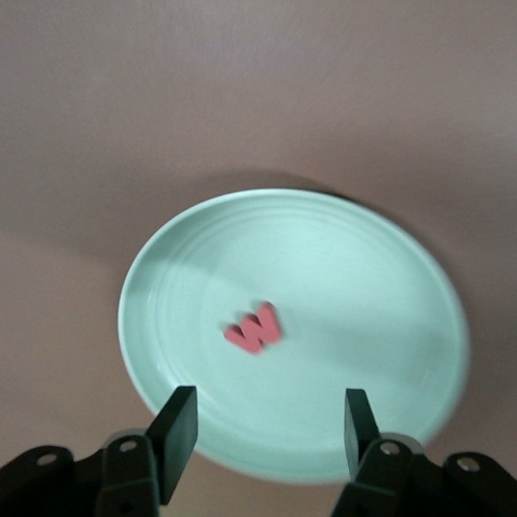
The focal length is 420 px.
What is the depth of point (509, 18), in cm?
18.4
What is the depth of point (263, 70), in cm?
20.5
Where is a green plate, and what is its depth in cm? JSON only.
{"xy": [371, 317], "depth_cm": 24.6}
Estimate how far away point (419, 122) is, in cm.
20.5
